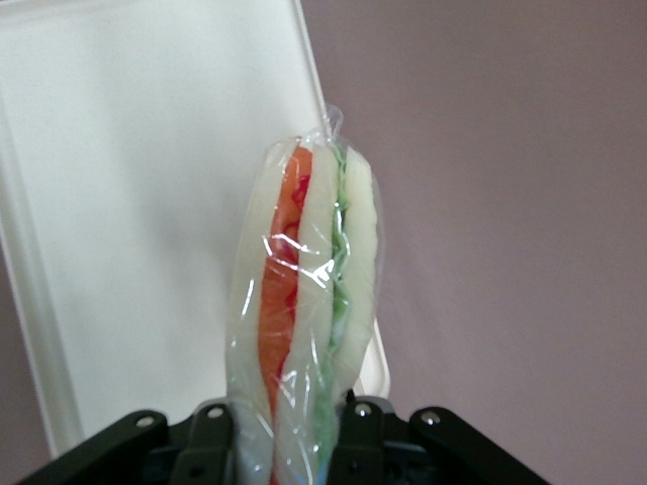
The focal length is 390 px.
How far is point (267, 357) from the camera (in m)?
0.124
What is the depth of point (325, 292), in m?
0.130
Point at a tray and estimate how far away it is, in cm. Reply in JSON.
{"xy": [131, 183], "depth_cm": 30.8}
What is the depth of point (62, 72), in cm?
30.8
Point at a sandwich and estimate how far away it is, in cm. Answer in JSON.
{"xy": [303, 303], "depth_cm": 12.8}
